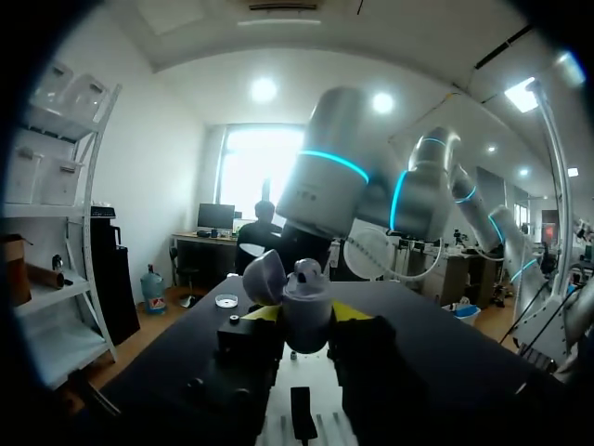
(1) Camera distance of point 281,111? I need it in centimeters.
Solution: 249.7
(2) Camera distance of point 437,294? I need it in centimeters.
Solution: 151.4
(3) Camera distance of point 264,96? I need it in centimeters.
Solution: 208.2
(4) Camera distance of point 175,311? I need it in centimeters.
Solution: 152.8
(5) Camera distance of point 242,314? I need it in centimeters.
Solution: 41.3
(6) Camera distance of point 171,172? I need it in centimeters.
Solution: 200.3
